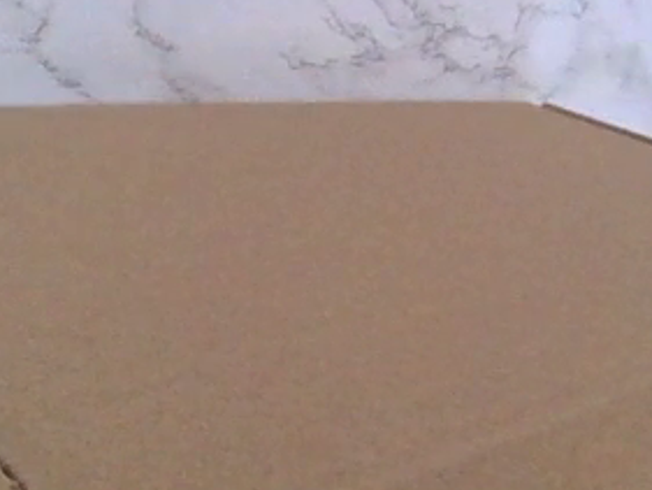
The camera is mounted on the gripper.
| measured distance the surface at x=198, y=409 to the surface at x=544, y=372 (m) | 0.059 |
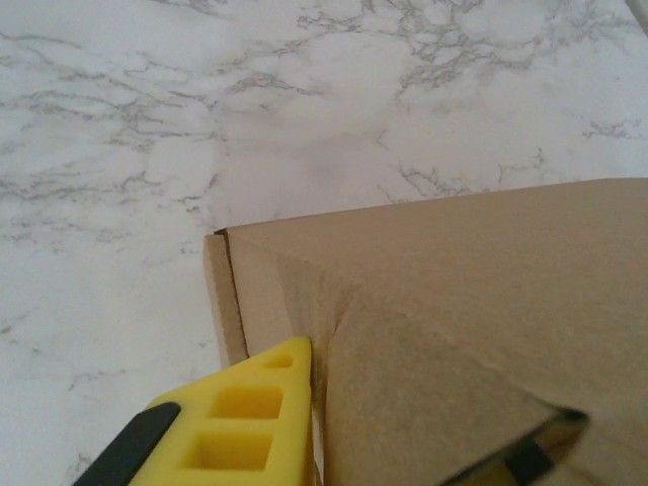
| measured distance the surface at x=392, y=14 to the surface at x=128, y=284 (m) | 0.293 |
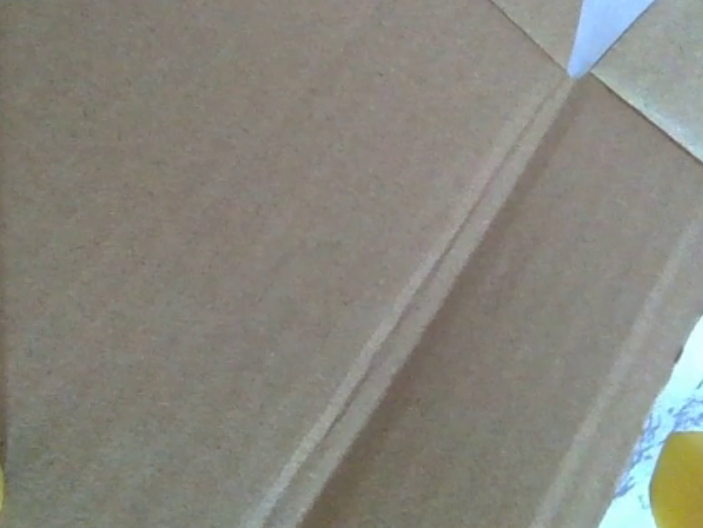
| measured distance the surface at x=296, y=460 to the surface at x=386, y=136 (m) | 0.060 |
